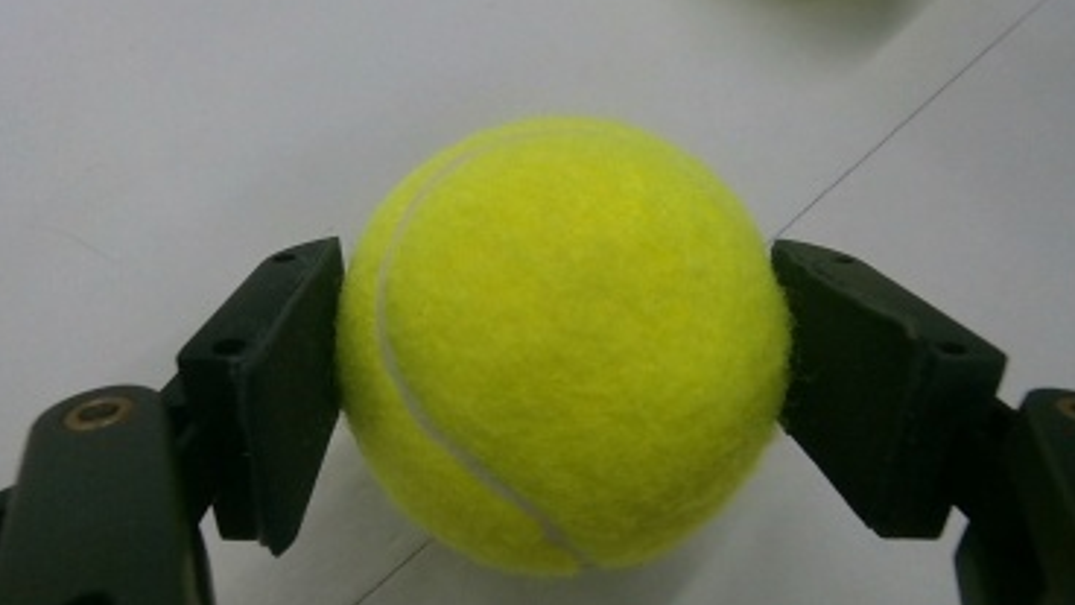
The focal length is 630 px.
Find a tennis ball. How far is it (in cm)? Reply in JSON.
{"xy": [562, 317], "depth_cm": 8.0}
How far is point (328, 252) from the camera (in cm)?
10.2
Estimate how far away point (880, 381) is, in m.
0.081
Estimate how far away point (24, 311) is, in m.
0.127
